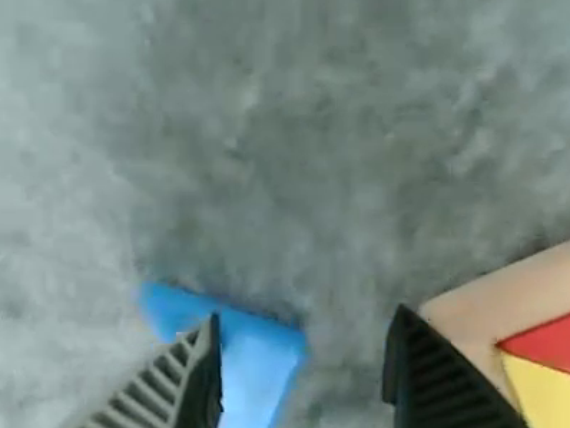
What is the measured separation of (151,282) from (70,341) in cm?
2.5

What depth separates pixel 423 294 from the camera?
0.490ft

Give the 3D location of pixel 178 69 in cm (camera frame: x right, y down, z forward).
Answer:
(-2.2, -3.0, 13.8)

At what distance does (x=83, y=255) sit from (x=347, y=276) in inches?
2.37

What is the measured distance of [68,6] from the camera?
134 mm

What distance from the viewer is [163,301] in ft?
0.463

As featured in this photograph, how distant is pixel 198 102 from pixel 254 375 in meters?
0.059

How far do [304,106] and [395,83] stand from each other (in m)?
0.020

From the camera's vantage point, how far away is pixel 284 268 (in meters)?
0.148

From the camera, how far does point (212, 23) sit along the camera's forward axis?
136 mm

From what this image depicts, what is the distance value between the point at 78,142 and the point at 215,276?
4.2 cm

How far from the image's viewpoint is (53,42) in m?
0.136

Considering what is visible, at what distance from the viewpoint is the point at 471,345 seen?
137 millimetres

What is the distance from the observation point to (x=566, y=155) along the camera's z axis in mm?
142

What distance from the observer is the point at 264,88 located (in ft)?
0.458

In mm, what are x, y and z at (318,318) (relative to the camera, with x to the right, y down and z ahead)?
(8, 24, 151)

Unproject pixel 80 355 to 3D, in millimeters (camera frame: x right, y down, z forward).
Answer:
(-48, 33, 152)
